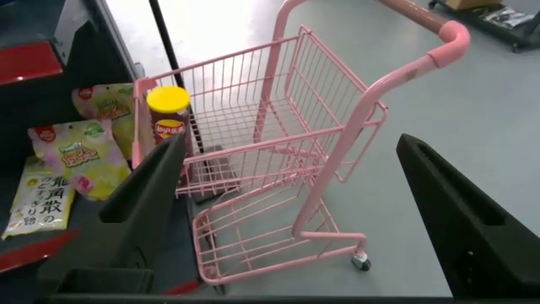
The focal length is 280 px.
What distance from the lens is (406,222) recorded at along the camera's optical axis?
1210 mm

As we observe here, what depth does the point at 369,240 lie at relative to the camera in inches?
45.71

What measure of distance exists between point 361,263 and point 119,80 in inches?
39.25

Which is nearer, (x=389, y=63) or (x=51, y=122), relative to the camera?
(x=51, y=122)

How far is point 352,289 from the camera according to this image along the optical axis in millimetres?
1028

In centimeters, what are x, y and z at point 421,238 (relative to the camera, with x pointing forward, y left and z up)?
(115.7, -63.9, -36.0)

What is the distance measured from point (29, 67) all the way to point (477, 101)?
2.16m

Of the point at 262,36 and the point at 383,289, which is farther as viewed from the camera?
the point at 262,36

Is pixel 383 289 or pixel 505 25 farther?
pixel 505 25

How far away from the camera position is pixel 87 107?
70.3 centimetres

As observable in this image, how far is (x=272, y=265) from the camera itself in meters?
1.06

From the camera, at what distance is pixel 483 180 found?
1379 millimetres

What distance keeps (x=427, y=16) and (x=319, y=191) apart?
0.39 meters

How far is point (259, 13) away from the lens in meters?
2.67

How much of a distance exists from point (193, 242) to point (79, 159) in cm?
53.8

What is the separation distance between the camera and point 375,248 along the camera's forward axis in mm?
1135

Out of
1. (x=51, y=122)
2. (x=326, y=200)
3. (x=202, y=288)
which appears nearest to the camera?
(x=51, y=122)

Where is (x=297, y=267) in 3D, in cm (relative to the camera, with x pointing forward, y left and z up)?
(108.5, -11.3, -44.9)

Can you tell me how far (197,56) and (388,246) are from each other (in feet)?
6.12

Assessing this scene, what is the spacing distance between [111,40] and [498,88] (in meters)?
2.24

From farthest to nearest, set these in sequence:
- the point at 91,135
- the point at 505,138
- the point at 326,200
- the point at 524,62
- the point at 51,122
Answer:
the point at 524,62
the point at 505,138
the point at 326,200
the point at 51,122
the point at 91,135

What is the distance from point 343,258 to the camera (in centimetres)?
110.7

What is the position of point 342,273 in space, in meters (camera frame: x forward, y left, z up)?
(1.068, -0.287, -0.465)
